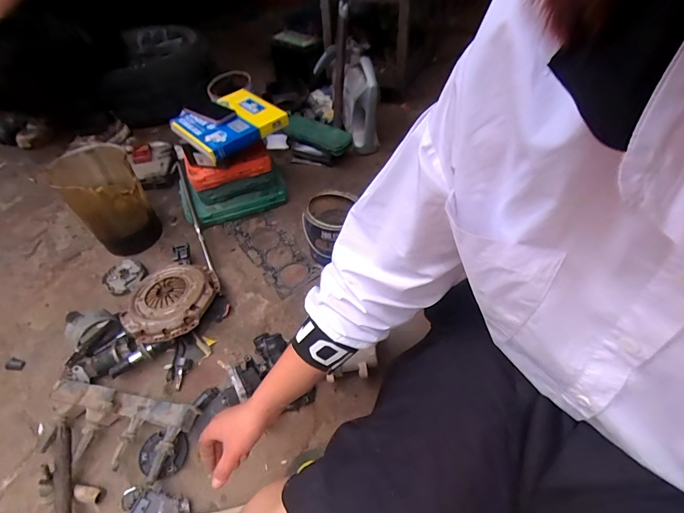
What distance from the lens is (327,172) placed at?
1214mm

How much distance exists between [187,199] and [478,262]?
1.043 metres

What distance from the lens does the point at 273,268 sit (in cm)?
98.8

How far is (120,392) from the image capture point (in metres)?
0.728

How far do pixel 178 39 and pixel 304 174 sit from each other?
77.4 cm

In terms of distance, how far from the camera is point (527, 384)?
0.359 m

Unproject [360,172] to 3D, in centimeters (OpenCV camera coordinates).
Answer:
(6.4, -28.4, 124.4)

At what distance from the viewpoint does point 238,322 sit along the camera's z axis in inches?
34.40

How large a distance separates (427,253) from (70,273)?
1.030 metres

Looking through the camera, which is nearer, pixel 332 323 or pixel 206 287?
pixel 332 323

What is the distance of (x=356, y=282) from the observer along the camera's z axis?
1.285ft

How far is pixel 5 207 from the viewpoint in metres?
1.115

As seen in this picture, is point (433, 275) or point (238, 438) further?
point (238, 438)

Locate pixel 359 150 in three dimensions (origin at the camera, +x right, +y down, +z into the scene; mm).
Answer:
(59, -365, 1259)

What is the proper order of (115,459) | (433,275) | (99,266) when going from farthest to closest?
1. (99,266)
2. (115,459)
3. (433,275)

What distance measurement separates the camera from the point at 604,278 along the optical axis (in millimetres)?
239

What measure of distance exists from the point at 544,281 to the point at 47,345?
3.366 feet

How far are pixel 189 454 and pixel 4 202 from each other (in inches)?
40.46

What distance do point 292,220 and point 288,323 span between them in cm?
34.4

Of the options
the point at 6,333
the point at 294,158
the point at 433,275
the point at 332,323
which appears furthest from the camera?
the point at 294,158

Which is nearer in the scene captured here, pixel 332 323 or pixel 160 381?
pixel 332 323

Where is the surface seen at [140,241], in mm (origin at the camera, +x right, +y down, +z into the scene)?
(-540, -40, 983)

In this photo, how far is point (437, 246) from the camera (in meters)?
0.340
